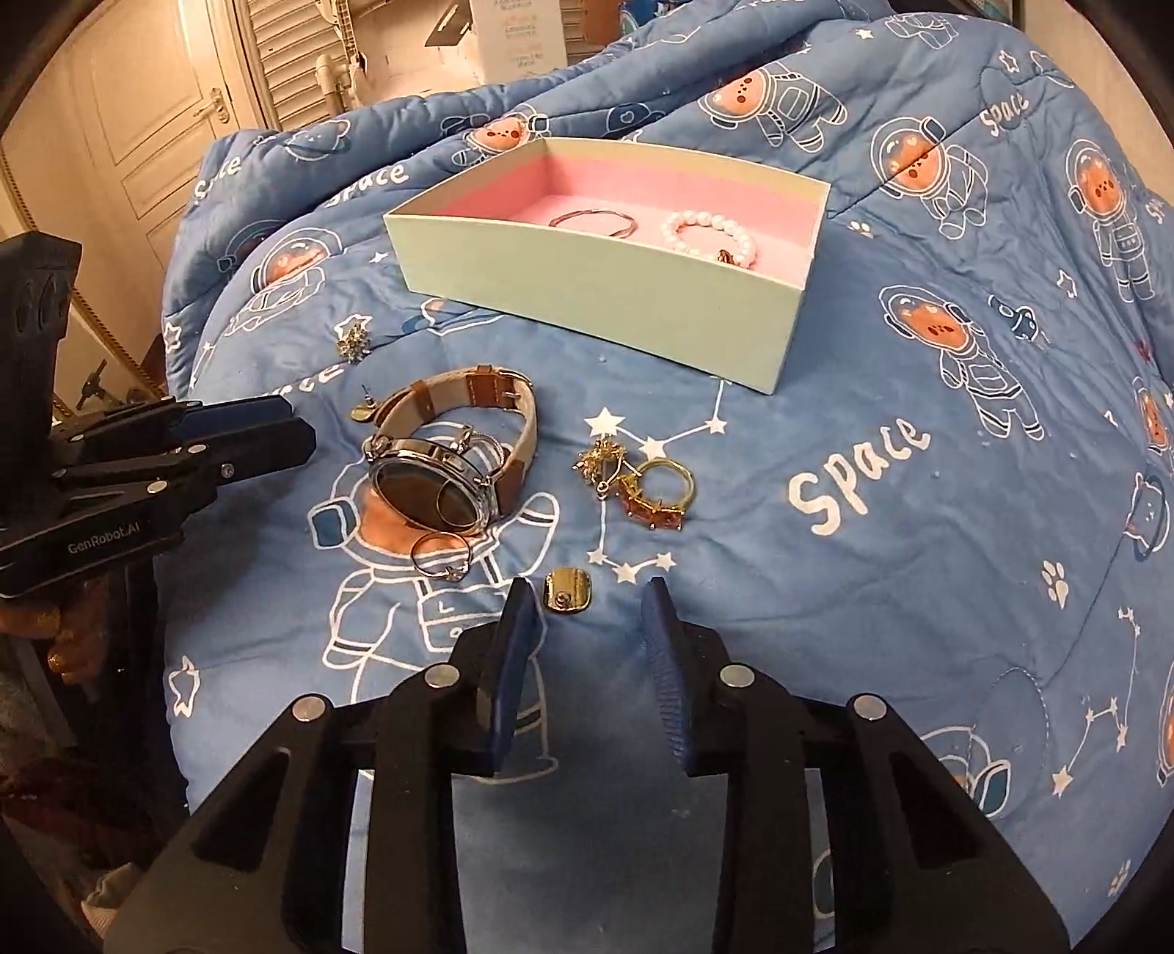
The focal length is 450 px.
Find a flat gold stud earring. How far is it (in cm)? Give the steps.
Pixel: (566, 591)
Opposite edges: (567, 567), (567, 614)
Apparent size = 614 - 567 = 47 px
Physical size ≈ 1.4 cm
Distance = focal length * physical size / apparent size = 450 * 1.4 / 47 = 13.4 cm
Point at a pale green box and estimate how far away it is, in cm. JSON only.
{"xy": [608, 293], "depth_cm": 16.4}
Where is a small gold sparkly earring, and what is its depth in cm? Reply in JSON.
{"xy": [602, 461], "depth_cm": 14.5}
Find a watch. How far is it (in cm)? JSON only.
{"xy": [439, 478], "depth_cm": 12.4}
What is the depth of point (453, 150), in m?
0.282
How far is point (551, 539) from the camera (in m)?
0.134
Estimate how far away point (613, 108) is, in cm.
27.9
